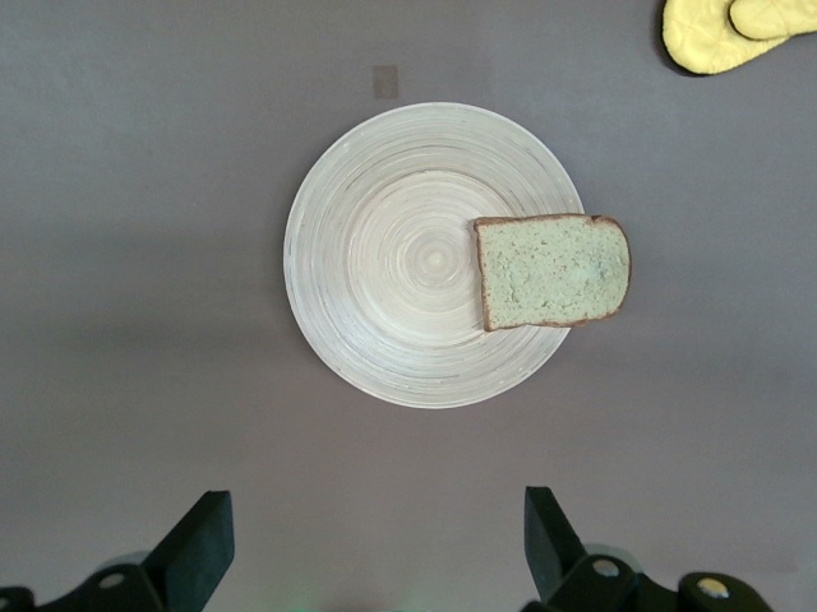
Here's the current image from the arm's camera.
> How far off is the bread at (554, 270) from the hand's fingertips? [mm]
363
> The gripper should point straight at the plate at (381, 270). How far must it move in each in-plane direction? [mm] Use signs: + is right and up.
[-23, 73]
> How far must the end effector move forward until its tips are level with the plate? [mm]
357
